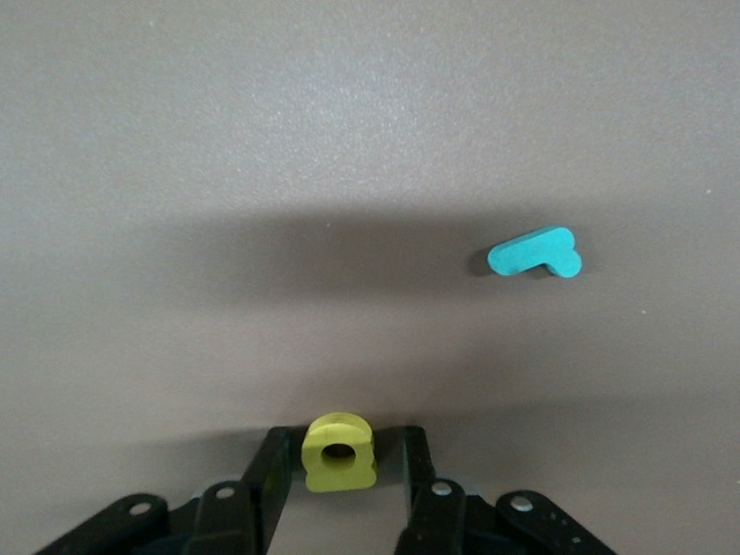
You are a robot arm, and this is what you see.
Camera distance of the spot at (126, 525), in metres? Around 0.100 m.
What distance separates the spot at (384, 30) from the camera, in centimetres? The spot at (384, 30) sits about 12.9 cm away.
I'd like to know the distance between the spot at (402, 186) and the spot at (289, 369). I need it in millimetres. Approximately 70 mm.
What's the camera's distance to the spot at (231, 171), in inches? About 5.4 in.
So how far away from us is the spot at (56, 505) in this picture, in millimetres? 159 mm from the camera.
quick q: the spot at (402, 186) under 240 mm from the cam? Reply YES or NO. YES
